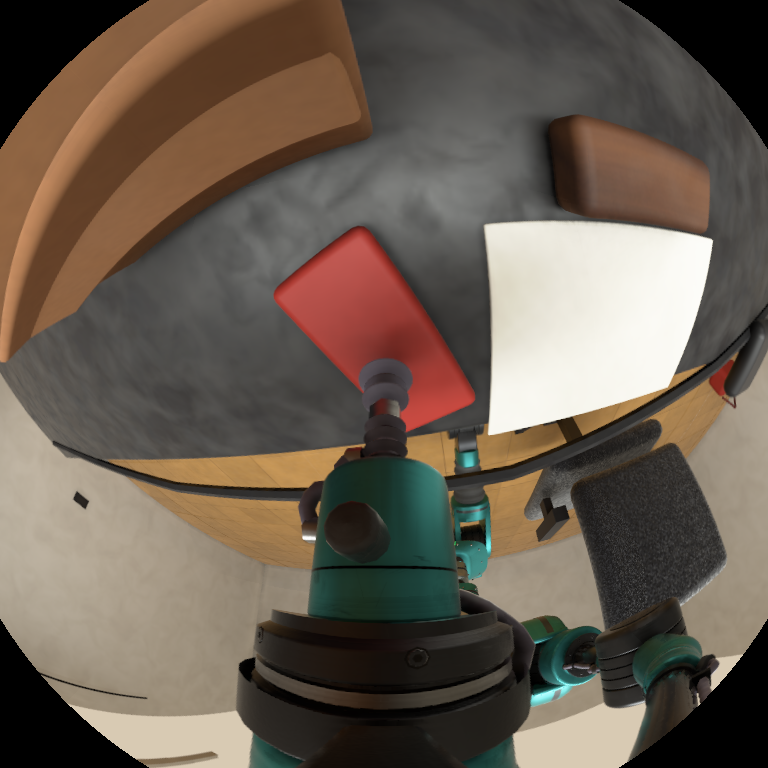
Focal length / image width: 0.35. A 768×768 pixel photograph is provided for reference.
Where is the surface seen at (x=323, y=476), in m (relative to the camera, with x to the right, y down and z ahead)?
(-0.397, 0.606, 1.679)

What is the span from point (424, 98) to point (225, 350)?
18.1 centimetres

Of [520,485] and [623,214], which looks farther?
[520,485]

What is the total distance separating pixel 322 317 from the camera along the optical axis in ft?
0.430

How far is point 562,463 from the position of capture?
2.267 ft

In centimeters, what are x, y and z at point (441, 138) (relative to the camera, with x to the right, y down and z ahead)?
(2.5, -10.8, 8.2)

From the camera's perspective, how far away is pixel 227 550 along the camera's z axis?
3.579 meters

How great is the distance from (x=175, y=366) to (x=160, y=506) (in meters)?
4.215

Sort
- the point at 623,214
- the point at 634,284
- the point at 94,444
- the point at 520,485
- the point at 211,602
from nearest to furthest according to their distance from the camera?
the point at 623,214, the point at 634,284, the point at 94,444, the point at 520,485, the point at 211,602

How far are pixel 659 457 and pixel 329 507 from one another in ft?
3.339

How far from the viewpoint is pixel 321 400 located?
18.6cm

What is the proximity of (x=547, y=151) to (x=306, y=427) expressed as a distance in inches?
9.37

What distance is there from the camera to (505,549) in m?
3.324

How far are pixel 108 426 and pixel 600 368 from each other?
546mm

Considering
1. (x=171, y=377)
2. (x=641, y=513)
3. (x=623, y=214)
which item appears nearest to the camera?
(x=623, y=214)

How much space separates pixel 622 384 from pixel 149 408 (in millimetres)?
440

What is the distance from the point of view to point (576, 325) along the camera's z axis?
0.139 meters

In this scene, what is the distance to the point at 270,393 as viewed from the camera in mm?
182

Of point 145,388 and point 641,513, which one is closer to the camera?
point 145,388

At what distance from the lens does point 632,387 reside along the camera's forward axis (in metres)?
0.173

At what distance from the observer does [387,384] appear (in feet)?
0.355

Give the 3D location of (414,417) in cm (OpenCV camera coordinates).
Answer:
(2.0, 2.2, 17.9)

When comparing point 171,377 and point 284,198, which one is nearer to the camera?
point 284,198
